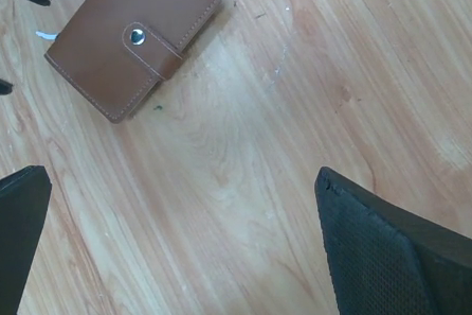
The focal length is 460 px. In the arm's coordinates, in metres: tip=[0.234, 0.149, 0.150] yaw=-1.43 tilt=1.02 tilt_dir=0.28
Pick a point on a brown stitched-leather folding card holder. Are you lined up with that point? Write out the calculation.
Brown stitched-leather folding card holder: at (150, 5)
Going straight down, the gripper lands at: (236, 179)
Offset right in the picture ~ -0.050 m
Offset up in the picture ~ 0.109 m
Picture right, in the arm's axes = (cos(yaw), sin(yaw)) = (cos(-1.43), sin(-1.43)) = (0.140, -0.990)
Picture up, in the arm's axes = (-sin(yaw), cos(yaw)) = (0.990, 0.140)
Move = offset right * picture right + offset up * picture up = -0.050 * (0.140, -0.990) + 0.109 * (0.990, 0.140) = (0.101, 0.065) m
New position = tip + move = (0.234, 0.149) + (0.101, 0.065) = (0.335, 0.214) m
Length of the move = sqrt(0.101**2 + 0.065**2) = 0.120 m
Lined up (within 0.02 m)? 0.120 >= 0.02, so no
